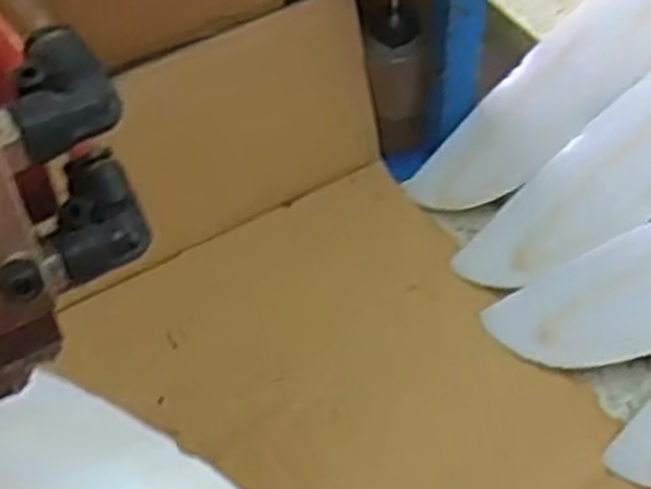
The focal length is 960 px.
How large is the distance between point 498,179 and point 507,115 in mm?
46

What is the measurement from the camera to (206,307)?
1.931ft

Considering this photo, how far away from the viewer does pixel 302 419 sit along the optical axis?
1.784ft

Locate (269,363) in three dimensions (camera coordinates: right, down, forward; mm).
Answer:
(-32, 70, 569)

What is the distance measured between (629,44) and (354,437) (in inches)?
11.88

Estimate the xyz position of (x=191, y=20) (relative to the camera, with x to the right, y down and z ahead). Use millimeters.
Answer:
(-77, -130, 555)

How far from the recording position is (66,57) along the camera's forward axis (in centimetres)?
19.2

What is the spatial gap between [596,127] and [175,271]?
0.279 metres

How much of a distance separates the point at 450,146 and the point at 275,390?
8.09 inches

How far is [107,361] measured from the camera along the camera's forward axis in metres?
0.551

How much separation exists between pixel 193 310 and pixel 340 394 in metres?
0.105

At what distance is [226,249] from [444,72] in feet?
0.590

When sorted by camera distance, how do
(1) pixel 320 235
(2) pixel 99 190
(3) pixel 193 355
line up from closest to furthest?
1. (2) pixel 99 190
2. (3) pixel 193 355
3. (1) pixel 320 235

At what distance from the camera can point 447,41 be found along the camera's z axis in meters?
0.588

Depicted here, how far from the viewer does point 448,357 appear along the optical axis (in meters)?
0.565

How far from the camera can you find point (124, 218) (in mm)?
219

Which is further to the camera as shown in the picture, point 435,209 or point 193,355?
point 435,209

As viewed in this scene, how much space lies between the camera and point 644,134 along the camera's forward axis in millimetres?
575

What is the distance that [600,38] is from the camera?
1.992 feet

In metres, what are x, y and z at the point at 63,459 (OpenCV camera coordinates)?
(-0.084, 0.069, 0.315)

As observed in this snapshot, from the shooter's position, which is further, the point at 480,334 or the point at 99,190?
the point at 480,334

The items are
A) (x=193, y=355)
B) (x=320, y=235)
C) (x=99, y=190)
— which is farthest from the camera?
(x=320, y=235)
